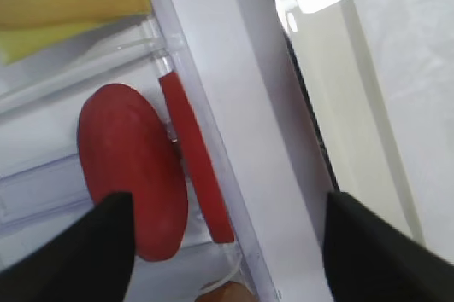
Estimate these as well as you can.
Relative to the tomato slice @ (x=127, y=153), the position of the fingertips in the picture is lower.
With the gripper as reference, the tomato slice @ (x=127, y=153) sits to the left.
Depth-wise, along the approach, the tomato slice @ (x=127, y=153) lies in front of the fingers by 2.4 inches.
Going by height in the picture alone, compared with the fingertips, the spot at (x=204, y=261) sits lower.
